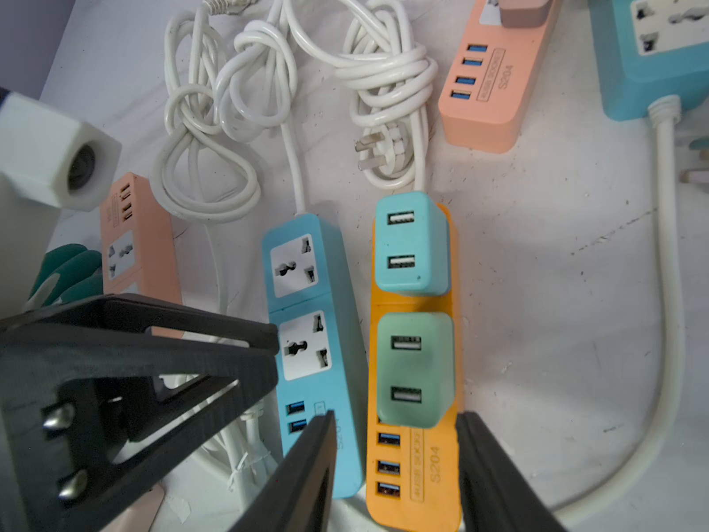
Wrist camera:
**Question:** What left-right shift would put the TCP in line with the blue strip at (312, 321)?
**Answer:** Looks like 5.2 centimeters to the left.

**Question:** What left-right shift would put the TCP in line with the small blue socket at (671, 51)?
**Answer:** Looks like 14.0 centimeters to the right.

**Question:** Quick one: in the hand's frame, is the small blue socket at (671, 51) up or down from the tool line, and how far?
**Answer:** For the arm to point straight at the small blue socket at (671, 51), its up/down shift in the gripper's frame is 10.9 centimeters up.

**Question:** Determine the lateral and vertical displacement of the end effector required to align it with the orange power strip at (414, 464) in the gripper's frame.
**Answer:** It's 1.1 centimeters to the right and 7.1 centimeters down.

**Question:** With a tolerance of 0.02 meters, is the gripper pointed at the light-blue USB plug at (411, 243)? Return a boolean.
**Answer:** false

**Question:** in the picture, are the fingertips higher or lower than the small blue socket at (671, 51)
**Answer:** In the picture, the fingertips appear lower than the small blue socket at (671, 51).

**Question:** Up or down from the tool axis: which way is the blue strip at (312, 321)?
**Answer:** In the gripper's own frame, pointing straight at the blue strip at (312, 321) requires the gripper to move down.

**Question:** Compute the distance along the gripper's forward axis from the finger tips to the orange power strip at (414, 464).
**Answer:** Around 3.3 centimeters to go.

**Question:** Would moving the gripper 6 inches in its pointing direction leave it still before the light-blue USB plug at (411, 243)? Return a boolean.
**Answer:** false

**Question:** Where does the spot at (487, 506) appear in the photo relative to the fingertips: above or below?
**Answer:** The spot at (487, 506) appears below the fingertips in the photo.

